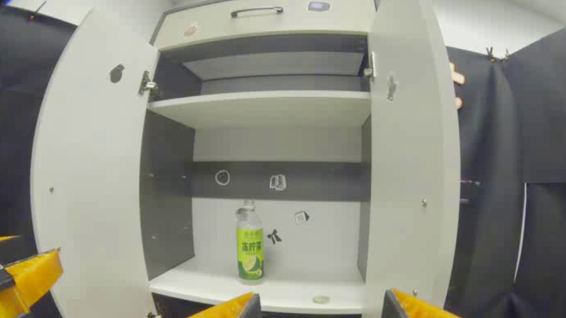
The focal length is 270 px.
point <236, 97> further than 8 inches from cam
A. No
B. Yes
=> B.
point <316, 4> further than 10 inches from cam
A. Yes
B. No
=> A.
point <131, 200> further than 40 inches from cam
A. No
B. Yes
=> A.
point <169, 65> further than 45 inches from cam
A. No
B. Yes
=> A.
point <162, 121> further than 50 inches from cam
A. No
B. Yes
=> A.
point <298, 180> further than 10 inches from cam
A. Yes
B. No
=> A.
